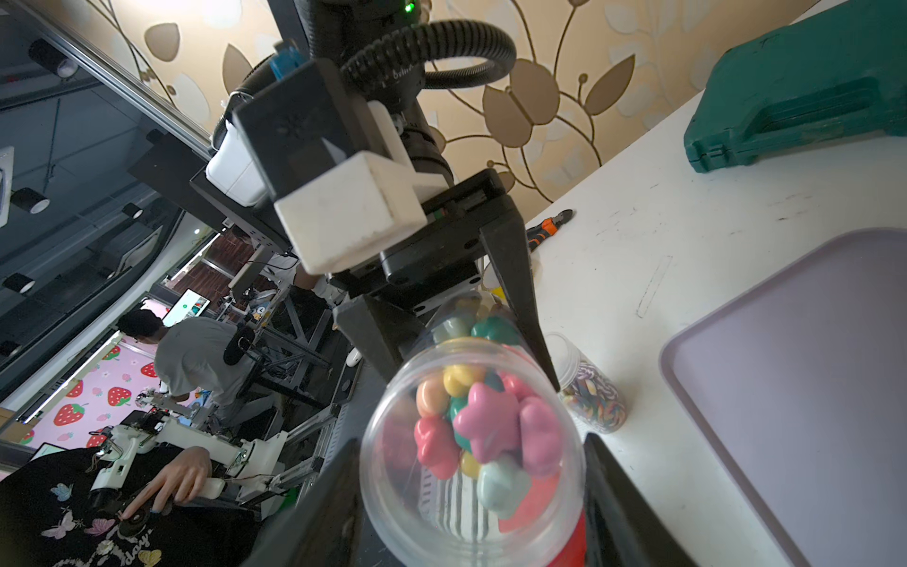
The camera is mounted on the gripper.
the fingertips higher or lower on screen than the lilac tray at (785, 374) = lower
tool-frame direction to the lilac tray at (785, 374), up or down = down
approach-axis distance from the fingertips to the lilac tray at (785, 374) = 14.4 cm
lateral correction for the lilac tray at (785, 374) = right
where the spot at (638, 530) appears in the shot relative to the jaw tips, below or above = below
